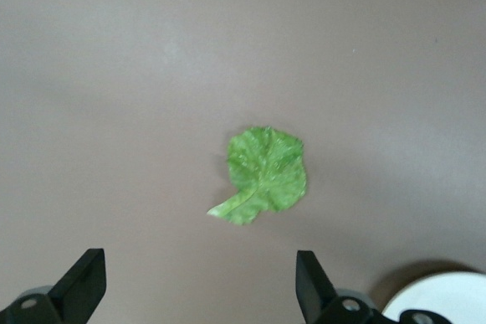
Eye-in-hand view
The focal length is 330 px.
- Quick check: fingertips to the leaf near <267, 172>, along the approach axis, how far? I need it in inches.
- Looks like 12.2 inches.
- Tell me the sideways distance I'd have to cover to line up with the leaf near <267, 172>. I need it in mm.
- Roughly 77 millimetres to the right.
